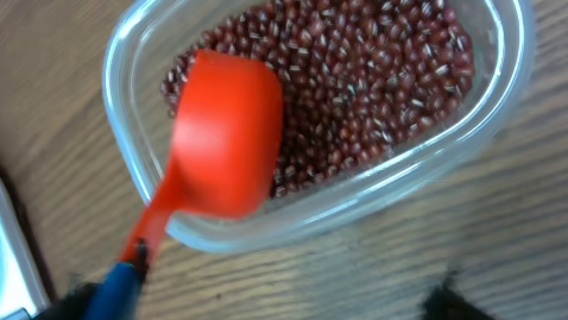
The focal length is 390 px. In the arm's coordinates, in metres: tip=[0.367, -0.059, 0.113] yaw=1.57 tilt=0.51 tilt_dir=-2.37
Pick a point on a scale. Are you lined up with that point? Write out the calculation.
Scale: pixel (4, 299)
Going straight down, the gripper lands at: (356, 212)
Error right in the image ≈ -0.265 m
Error up in the image ≈ -0.085 m
Image right, in the arm's axes = (cos(yaw), sin(yaw)) = (cos(1.57), sin(1.57)) = (0.001, 1.000)
Image up, in the arm's axes = (-sin(yaw), cos(yaw)) = (-1.000, 0.001)
Move = error right × image right + error up × image up = -0.265 × (0.001, 1.000) + (-0.085) × (-1.000, 0.001) = (0.085, -0.265) m
Target = tip + move = (0.367, -0.059) + (0.085, -0.265) = (0.452, -0.324) m
Length of the move = √(0.085² + (-0.265)²) = 0.278 m
Lined up (within 0.02 m)? 0.278 ≥ 0.02, so no
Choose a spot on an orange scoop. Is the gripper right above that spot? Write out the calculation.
Orange scoop: pixel (228, 124)
Going straight down, the gripper lands at: (356, 212)
Error right in the image ≈ -0.032 m
Error up in the image ≈ 0.046 m
Image right, in the arm's axes = (cos(yaw), sin(yaw)) = (cos(1.57), sin(1.57)) = (0.001, 1.000)
Image up, in the arm's axes = (-sin(yaw), cos(yaw)) = (-1.000, 0.001)
Move = error right × image right + error up × image up = -0.032 × (0.001, 1.000) + 0.046 × (-1.000, 0.001) = (-0.046, -0.032) m
Target = tip + move = (0.367, -0.059) + (-0.046, -0.032) = (0.321, -0.091) m
Length of the move = √((-0.046)² + (-0.032)²) = 0.056 m
Lined up (within 0.02 m)? 0.056 ≥ 0.02, so no
